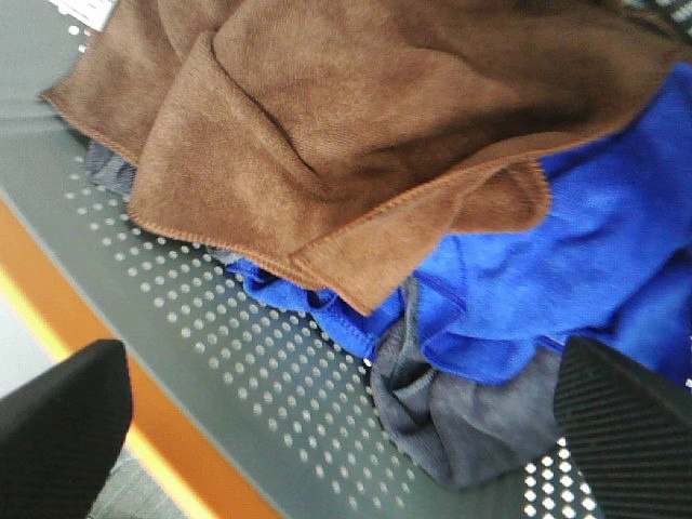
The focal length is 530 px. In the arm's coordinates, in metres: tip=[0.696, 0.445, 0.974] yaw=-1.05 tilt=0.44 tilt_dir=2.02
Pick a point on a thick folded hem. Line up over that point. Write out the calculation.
Thick folded hem: pixel (454, 195)
Going straight down, the gripper lands at: (479, 206)
Offset right in the picture ≈ -0.007 m
Offset up in the picture ≈ 0.011 m
Picture right, in the arm's axes = (cos(yaw), sin(yaw)) = (cos(-1.05), sin(-1.05)) = (0.498, -0.867)
Picture up, in the arm's axes = (-sin(yaw), cos(yaw)) = (0.867, 0.498)
Move = offset right * picture right + offset up * picture up = -0.007 * (0.498, -0.867) + 0.011 * (0.867, 0.498) = (0.006, 0.012) m
Target = tip + move = (0.696, 0.445) + (0.006, 0.012) = (0.702, 0.457) m
Distance to move = sqrt(0.006^2 + 0.012^2) = 0.013 m
Lined up before moving (within 0.02 m)? 0.013 < 0.02, so yes
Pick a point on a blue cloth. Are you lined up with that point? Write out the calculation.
Blue cloth: pixel (606, 238)
Going straight down, the gripper lands at: (479, 206)
Offset right in the picture ≈ 0.056 m
Offset up in the picture ≈ -0.009 m
Picture right, in the arm's axes = (cos(yaw), sin(yaw)) = (cos(-1.05), sin(-1.05)) = (0.498, -0.867)
Picture up, in the arm's axes = (-sin(yaw), cos(yaw)) = (0.867, 0.498)
Move = offset right * picture right + offset up * picture up = 0.056 * (0.498, -0.867) + (-0.009) * (0.867, 0.498) = (0.020, -0.053) m
Target = tip + move = (0.696, 0.445) + (0.020, -0.053) = (0.716, 0.392) m
Distance to move = sqrt(0.020^2 + (-0.053)^2) = 0.057 m
Lined up (within 0.02 m)? 0.057 >= 0.02, so no
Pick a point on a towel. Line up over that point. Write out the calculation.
Towel: pixel (357, 118)
Going straight down, the gripper lands at: (479, 206)
Offset right in the picture ≈ -0.055 m
Offset up in the picture ≈ 0.041 m
Picture right, in the arm's axes = (cos(yaw), sin(yaw)) = (cos(-1.05), sin(-1.05)) = (0.498, -0.867)
Picture up, in the arm's axes = (-sin(yaw), cos(yaw)) = (0.867, 0.498)
Move = offset right * picture right + offset up * picture up = -0.055 * (0.498, -0.867) + 0.041 * (0.867, 0.498) = (0.008, 0.068) m
Target = tip + move = (0.696, 0.445) + (0.008, 0.068) = (0.704, 0.513) m
Distance to move = sqrt(0.008^2 + 0.068^2) = 0.068 m
Lined up before moving (within 0.02 m)? 0.068 >= 0.02, so no
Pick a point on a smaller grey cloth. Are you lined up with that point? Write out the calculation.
Smaller grey cloth: pixel (454, 422)
Going straight down, the gripper lands at: (479, 206)
Offset right in the picture ≈ 0.000 m
Offset up in the picture ≈ -0.119 m
Picture right, in the arm's axes = (cos(yaw), sin(yaw)) = (cos(-1.05), sin(-1.05)) = (0.498, -0.867)
Picture up, in the arm's axes = (-sin(yaw), cos(yaw)) = (0.867, 0.498)
Move = offset right * picture right + offset up * picture up = 0.000 * (0.498, -0.867) + (-0.119) * (0.867, 0.498) = (-0.103, -0.059) m
Target = tip + move = (0.696, 0.445) + (-0.103, -0.059) = (0.593, 0.386) m
Distance to move = sqrt((-0.103)^2 + (-0.059)^2) = 0.119 m
Lined up (within 0.02 m)? 0.119 >= 0.02, so no
